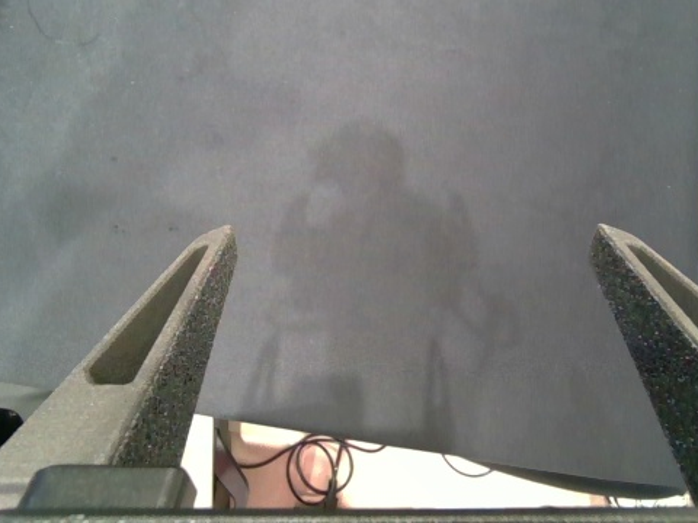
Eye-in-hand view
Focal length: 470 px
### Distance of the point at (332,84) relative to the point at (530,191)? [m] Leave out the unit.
0.156

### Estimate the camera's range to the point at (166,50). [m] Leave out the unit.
0.322

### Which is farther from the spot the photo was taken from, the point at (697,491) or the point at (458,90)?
point at (458,90)

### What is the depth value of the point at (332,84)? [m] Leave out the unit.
0.327

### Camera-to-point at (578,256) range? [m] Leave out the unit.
0.319

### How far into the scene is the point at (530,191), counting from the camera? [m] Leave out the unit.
0.325

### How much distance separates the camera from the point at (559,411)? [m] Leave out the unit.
0.299

